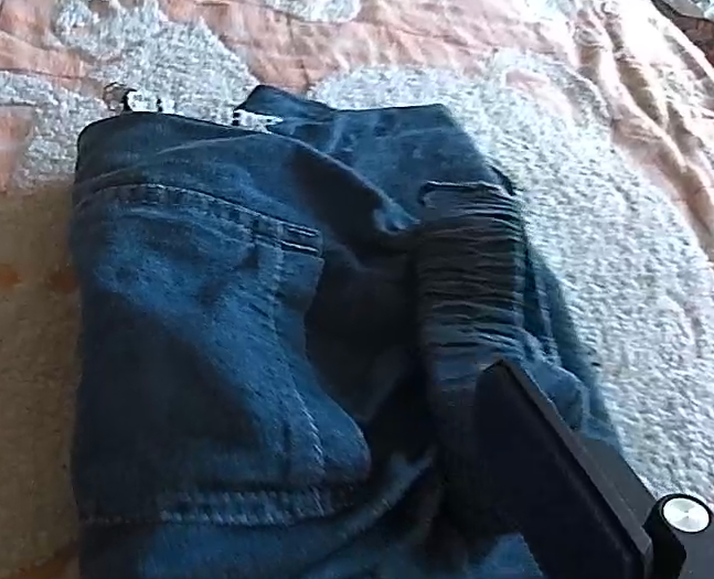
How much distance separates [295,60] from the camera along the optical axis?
34.3cm

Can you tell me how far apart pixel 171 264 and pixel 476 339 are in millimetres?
88

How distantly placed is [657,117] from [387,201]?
1.046 feet

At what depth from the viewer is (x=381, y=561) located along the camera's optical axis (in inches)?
6.07

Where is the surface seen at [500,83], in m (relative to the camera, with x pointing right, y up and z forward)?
(0.094, 0.124, 0.407)

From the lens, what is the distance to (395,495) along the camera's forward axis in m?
0.159

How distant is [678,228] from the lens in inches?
14.25

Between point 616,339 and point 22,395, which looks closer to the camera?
point 22,395

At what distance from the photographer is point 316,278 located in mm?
203

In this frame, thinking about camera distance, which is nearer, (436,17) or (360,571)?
(360,571)

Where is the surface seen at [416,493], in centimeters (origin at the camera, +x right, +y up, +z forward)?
(1.6, -5.1, 16.5)

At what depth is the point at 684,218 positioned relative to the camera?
0.375 metres

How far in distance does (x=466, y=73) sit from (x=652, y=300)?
0.589 feet

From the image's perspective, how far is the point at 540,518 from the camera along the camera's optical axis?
96mm

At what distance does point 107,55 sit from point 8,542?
228mm

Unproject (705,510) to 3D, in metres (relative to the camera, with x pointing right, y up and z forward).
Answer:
(0.049, -0.031, 0.082)

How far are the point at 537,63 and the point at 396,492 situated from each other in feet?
1.218

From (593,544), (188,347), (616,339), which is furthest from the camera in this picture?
(616,339)

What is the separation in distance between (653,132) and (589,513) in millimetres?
412

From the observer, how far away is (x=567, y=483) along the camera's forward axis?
0.089 meters

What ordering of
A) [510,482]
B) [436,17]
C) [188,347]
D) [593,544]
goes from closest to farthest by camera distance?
[593,544], [510,482], [188,347], [436,17]

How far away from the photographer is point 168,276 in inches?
6.98

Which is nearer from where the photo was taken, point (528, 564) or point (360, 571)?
point (360, 571)
